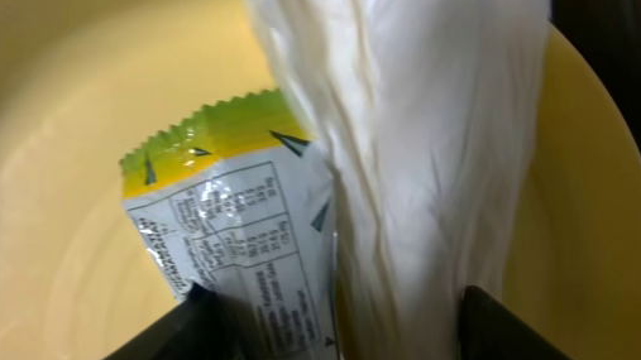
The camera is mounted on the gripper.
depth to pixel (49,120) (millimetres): 89
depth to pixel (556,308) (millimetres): 119
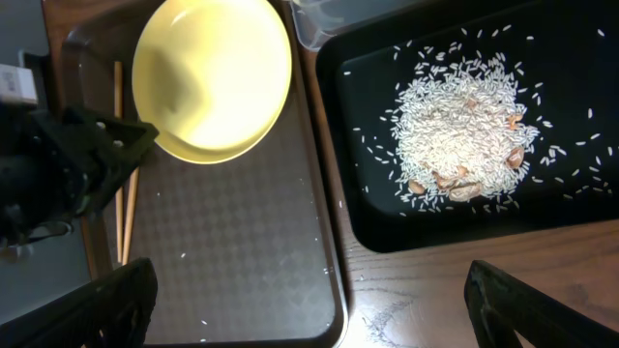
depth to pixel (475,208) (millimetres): 271
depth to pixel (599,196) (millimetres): 246
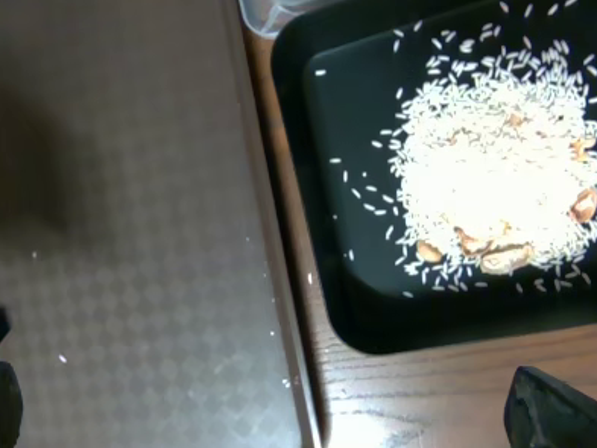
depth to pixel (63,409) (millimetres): 344
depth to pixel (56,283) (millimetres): 342
